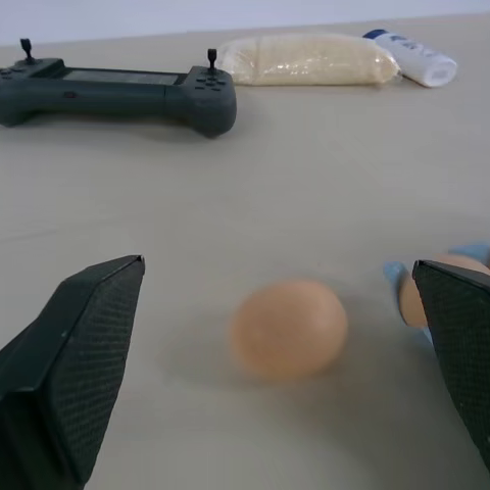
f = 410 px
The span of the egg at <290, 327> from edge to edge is five centimetres.
